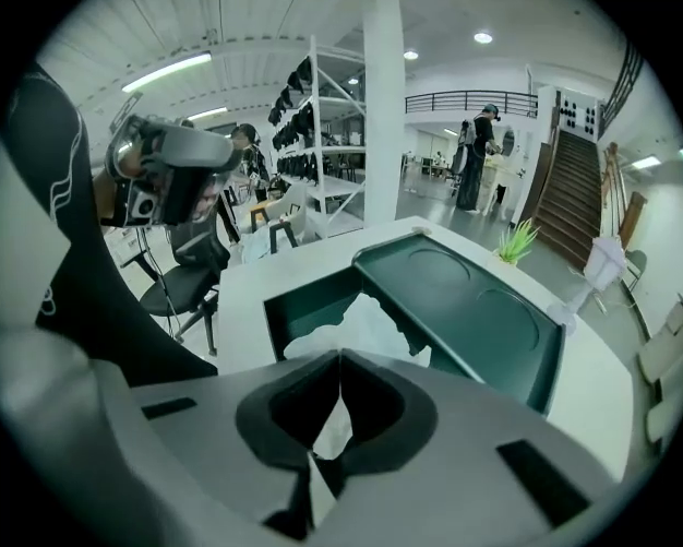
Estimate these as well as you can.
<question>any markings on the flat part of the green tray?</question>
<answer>Yes, it has round outlines on its surface.</answer>
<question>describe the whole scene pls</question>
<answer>A gripper is over a white table holding a dark green tray with a crumpled white piece of material in it, next to a small green plant and a white fan-like object. Behind it is a bright open workspace with office chairs, a tall white rack of dark items and a few people. A staircase goes up on the right, and a railed upper level runs along the back.</answer>
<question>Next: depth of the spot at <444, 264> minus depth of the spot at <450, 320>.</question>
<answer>Depth difference is 6 cm.</answer>
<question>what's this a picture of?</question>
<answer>A fisheye view from a gripper at a white table with a green tray, in a large indoor workspace with people in the background.</answer>
